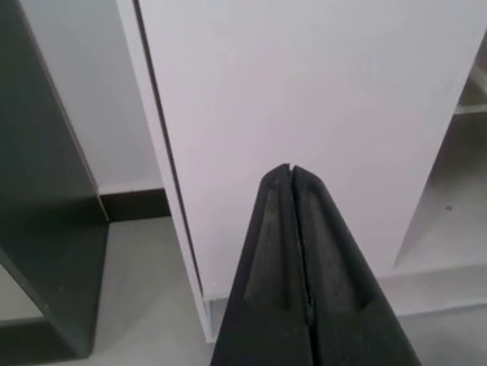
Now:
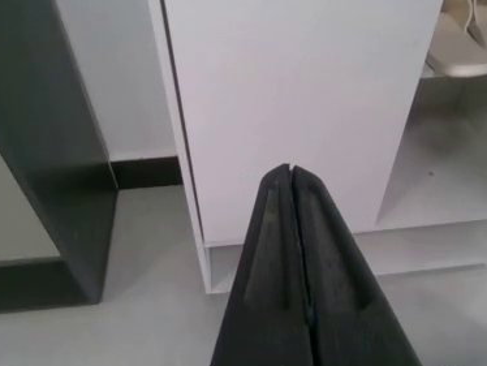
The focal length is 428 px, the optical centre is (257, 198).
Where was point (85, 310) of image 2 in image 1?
[75, 364]
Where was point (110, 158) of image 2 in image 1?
[98, 191]
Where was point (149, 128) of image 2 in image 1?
[139, 158]
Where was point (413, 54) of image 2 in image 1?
[444, 98]
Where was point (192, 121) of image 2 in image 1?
[187, 177]
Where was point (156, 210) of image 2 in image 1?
[151, 245]
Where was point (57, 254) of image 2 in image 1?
[40, 313]
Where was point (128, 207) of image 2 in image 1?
[120, 242]
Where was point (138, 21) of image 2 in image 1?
[126, 47]
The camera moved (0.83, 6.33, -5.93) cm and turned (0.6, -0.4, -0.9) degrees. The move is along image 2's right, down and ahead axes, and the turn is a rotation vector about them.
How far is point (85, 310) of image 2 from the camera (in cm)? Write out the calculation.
In image 1: (75, 364)
Lens distortion: small
Corrected for the turn = (75, 364) rotated by (-0.6, 0.4, 0.9) degrees = (75, 366)
Shift in y = 366 - 310 = 56 px
Pixels from centre = 366 - 198 = 168 px
Depth = (focal length * move down - pixels from centre * move ahead) / shift = (428 * 6.33 - 168 * (-5.93)) / 56 = (2709.24 - (-996.24)) / 56 = 3705.48 / 56 = 66.2 cm
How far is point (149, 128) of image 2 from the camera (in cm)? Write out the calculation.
In image 1: (139, 158)
Lens distortion: small
Corrected for the turn = (139, 158) rotated by (-0.6, 0.4, 0.9) degrees = (143, 161)
Shift in y = 161 - 128 = 33 px
Pixels from centre = 161 - 198 = -37 px
Depth = (focal length * move down - pixels from centre * move ahead) / shift = (428 * 6.33 - (-37) * (-5.93)) / 33 = (2709.24 - 219.41) / 33 = 2489.83 / 33 = 75.4 cm
